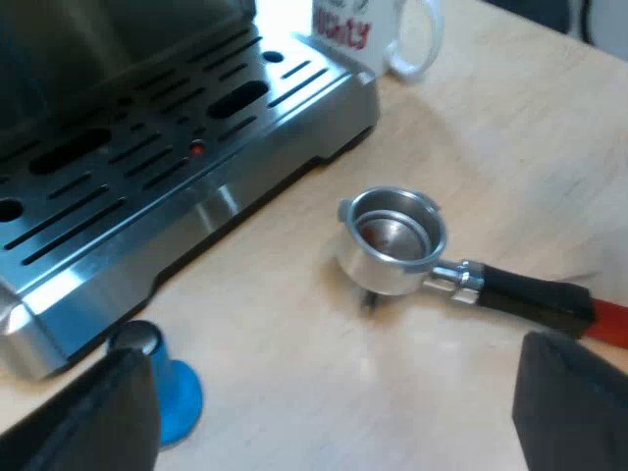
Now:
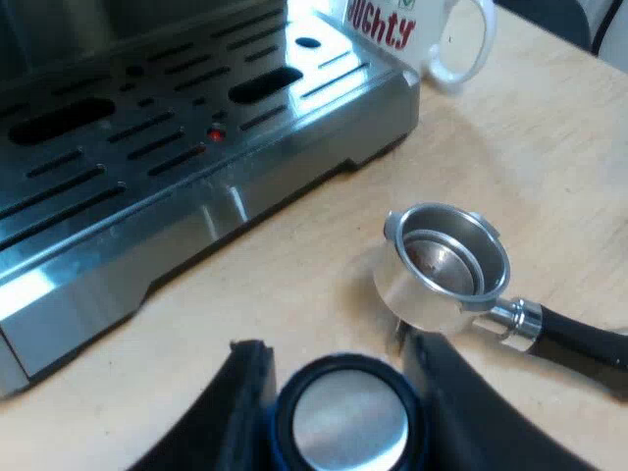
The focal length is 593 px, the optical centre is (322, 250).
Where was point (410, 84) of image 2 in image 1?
[366, 82]
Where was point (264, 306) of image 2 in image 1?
[253, 287]
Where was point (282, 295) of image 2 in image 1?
[268, 277]
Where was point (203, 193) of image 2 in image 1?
[189, 199]
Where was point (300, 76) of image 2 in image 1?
[267, 88]
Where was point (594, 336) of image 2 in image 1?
[531, 284]
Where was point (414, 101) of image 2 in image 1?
[372, 96]
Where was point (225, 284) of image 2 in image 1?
[219, 272]
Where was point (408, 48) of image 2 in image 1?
[368, 47]
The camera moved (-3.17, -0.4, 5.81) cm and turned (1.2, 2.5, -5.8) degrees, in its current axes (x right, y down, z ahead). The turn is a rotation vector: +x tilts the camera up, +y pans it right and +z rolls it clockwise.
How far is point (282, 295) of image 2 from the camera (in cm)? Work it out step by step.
Match in image 1: (268, 277)
Lens distortion: small
Without the rotation = (268, 277) rotated by (-1.2, -2.5, 5.8) degrees = (239, 283)
Shift in x = 239 − 282 = -43 px
Pixels from centre = 239 − 322 = -83 px
Depth = (focal length × move right − pixels from centre × move ahead) / shift = (593 × (-3.17) − (-83) × 5.81) / (-43) = (-1879.81 − (-482.23)) / (-43) = -1397.58 / (-43) = 32.5 cm
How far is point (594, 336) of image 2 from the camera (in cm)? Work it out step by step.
Match in image 1: (531, 284)
Lens distortion: small
Without the rotation = (531, 284) rotated by (-1.2, -2.5, 5.8) degrees = (498, 315)
Shift in x = 498 − 594 = -96 px
Pixels from centre = 498 − 322 = 176 px
Depth = (focal length × move right − pixels from centre × move ahead) / shift = (593 × (-3.17) − 176 × 5.81) / (-96) = (-1879.81 − 1022.56) / (-96) = -2902.37 / (-96) = 30.2 cm
